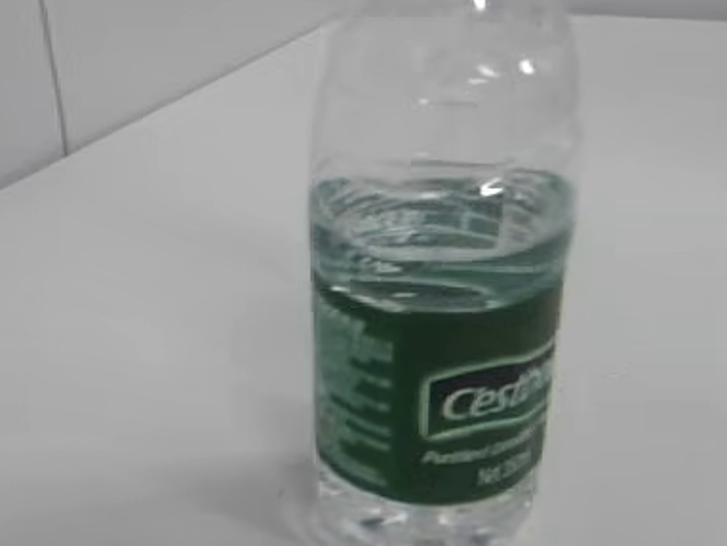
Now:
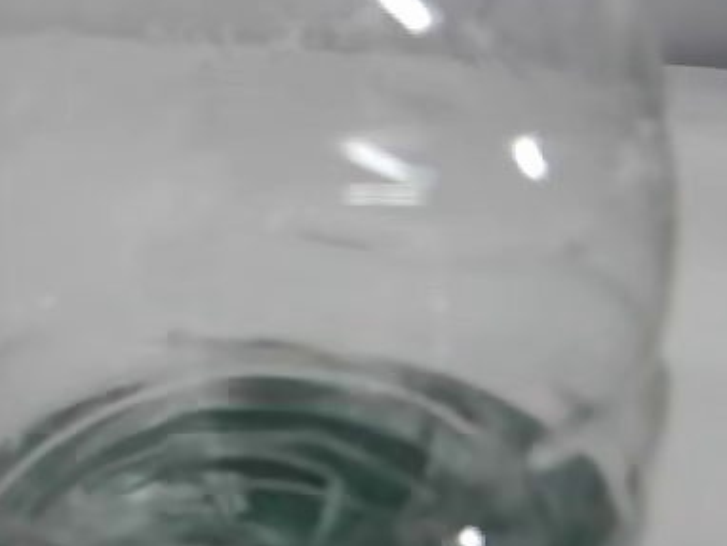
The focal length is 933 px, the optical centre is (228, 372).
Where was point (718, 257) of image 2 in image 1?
out of view
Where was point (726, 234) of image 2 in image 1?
out of view
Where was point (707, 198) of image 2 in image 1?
out of view
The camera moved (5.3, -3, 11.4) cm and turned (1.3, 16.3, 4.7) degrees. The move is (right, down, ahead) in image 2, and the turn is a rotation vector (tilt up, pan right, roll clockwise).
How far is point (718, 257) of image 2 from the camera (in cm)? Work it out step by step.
Same point in image 1: out of view, so can't triangulate
Depth ≈ 33.3 cm
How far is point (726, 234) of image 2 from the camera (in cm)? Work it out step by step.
Same point in image 1: out of view, so can't triangulate
Depth ≈ 35.2 cm
